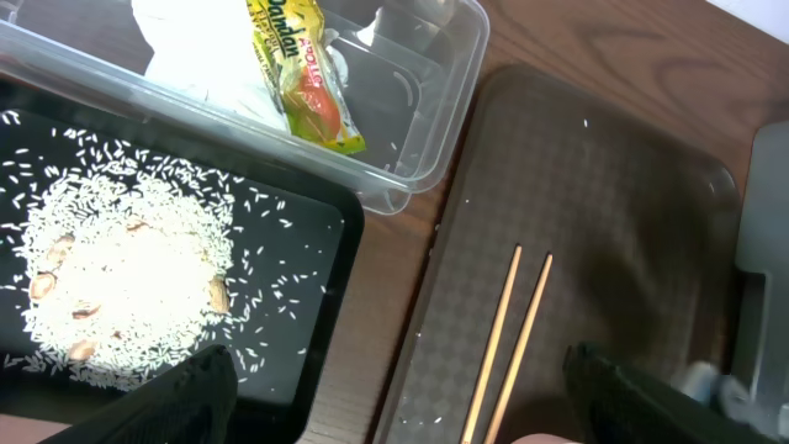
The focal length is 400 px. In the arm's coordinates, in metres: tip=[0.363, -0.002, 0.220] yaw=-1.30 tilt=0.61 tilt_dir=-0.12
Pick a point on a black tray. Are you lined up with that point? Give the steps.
Black tray: pixel (333, 307)
Going straight down, the gripper lands at: (320, 293)
Gap right in the picture ≈ 0.009 m
Gap up in the picture ≈ -0.011 m
Picture right, in the arm's axes = (cos(yaw), sin(yaw)) = (cos(-1.30), sin(-1.30)) = (0.267, -0.964)
Picture up, in the arm's axes = (-sin(yaw), cos(yaw)) = (0.964, 0.267)
Move = gap right * picture right + gap up * picture up = 0.009 * (0.267, -0.964) + (-0.011) * (0.964, 0.267) = (-0.008, -0.012) m
Target = tip + move = (0.363, -0.002) + (-0.008, -0.012) = (0.355, -0.014) m
Distance to move = sqrt((-0.008)^2 + (-0.012)^2) = 0.014 m
Lined up (within 0.02 m)? 0.014 < 0.02, so yes
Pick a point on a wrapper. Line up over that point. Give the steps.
Wrapper: pixel (302, 80)
Going straight down, the gripper lands at: (320, 293)
Gap right in the picture ≈ -0.020 m
Gap up in the picture ≈ 0.152 m
Picture right, in the arm's axes = (cos(yaw), sin(yaw)) = (cos(-1.30), sin(-1.30)) = (0.267, -0.964)
Picture up, in the arm's axes = (-sin(yaw), cos(yaw)) = (0.964, 0.267)
Move = gap right * picture right + gap up * picture up = -0.020 * (0.267, -0.964) + 0.152 * (0.964, 0.267) = (0.141, 0.060) m
Target = tip + move = (0.363, -0.002) + (0.141, 0.060) = (0.504, 0.058) m
Distance to move = sqrt(0.141^2 + 0.060^2) = 0.153 m
Already lined up (within 0.02 m)? 0.153 >= 0.02, so no
